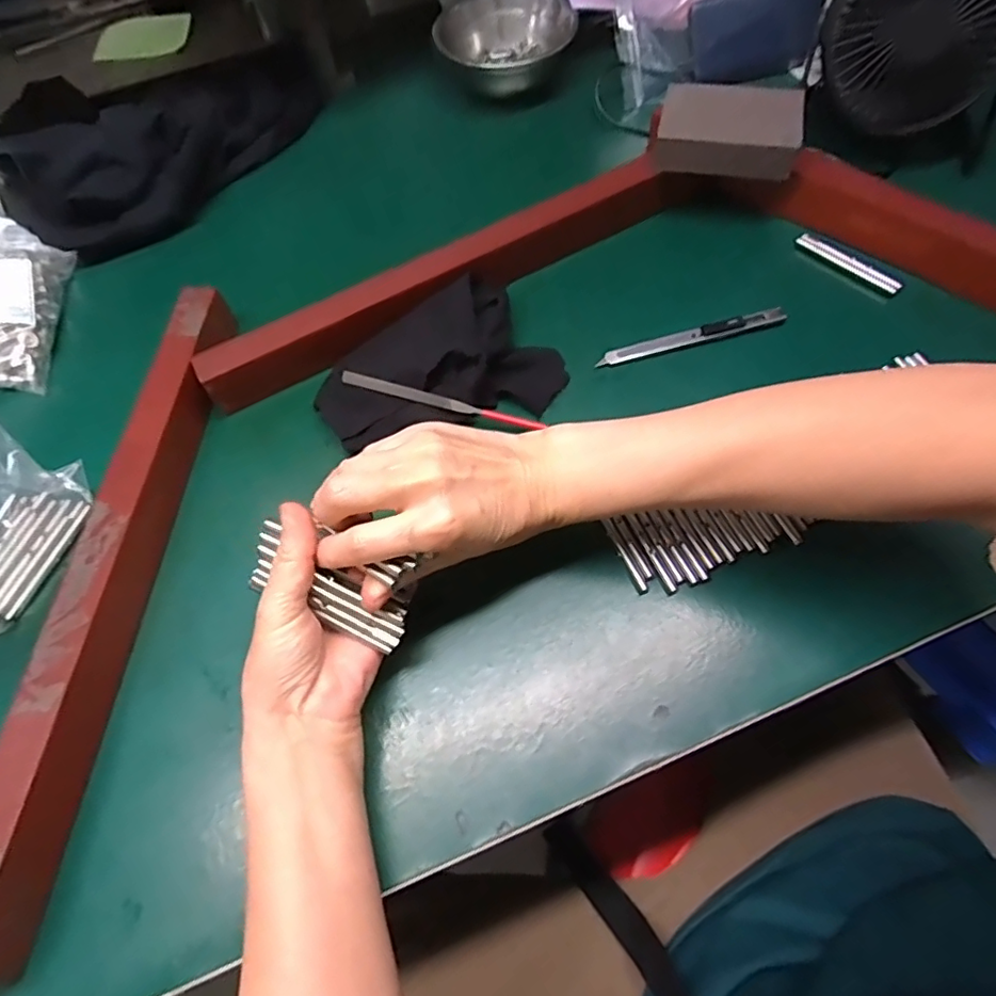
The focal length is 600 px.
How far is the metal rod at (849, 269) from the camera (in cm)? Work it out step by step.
Edges: (799, 236), (898, 291)
Real span ≈ 8.2 cm
Span in pixels = sqrt((898 - 799)^2 + (291 - 236)^2) = 113 px
Depth = focal length * real span / span in pixels = 600 * 8.2 / 113 = 43.5 cm
